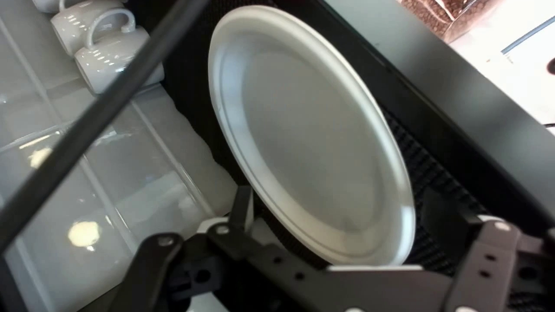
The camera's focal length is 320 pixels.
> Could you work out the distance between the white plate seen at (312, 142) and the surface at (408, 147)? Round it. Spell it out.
Seven centimetres
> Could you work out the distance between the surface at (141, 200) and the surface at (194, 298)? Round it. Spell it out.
Fifteen centimetres
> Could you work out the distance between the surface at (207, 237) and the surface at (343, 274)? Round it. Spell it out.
Five centimetres
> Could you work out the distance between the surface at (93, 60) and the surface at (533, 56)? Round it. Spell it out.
Eighty-one centimetres
